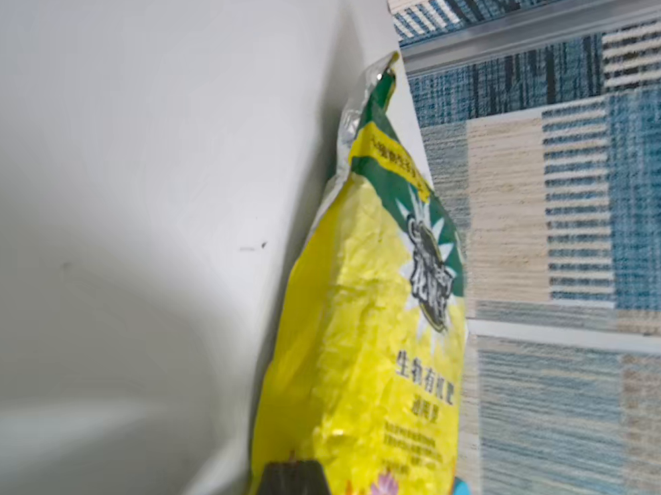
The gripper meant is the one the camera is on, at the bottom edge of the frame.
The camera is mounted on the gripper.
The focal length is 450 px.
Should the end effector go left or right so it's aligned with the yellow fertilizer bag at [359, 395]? right
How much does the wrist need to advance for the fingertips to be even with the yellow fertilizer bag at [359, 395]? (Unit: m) 0.02 m
